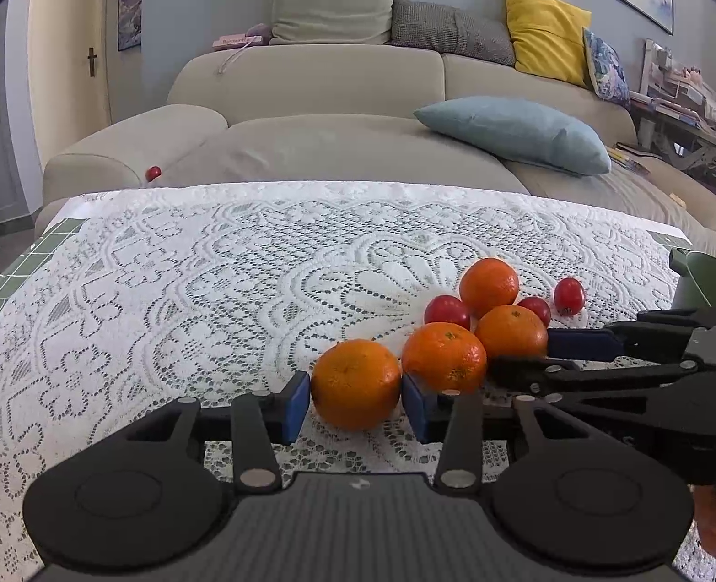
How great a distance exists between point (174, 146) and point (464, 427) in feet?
2.79

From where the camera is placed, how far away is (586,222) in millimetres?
420

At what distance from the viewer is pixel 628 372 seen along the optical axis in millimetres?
96

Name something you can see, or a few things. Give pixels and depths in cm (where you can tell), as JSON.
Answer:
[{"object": "white lace tablecloth", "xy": [184, 285]}, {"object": "beige sofa", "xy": [312, 129], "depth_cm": 70.5}]

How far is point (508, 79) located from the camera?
1004 millimetres

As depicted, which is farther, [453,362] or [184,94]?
[184,94]

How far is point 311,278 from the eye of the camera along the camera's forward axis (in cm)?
27.2

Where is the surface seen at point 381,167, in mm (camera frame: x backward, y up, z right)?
(-526, 199, 37)

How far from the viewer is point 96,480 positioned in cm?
4.5

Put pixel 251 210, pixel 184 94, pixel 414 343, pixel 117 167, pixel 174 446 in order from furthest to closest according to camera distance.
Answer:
pixel 184 94, pixel 117 167, pixel 251 210, pixel 414 343, pixel 174 446

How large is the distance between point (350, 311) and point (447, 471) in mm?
184

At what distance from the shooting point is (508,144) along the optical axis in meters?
0.64

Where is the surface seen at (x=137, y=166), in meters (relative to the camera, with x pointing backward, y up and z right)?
(-0.555, 0.254, -0.446)

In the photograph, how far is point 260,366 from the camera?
19.8 cm

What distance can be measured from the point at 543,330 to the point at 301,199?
0.32 metres

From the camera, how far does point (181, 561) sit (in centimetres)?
3.5

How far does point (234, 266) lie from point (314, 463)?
0.624 ft

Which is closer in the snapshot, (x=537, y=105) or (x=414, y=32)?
(x=537, y=105)
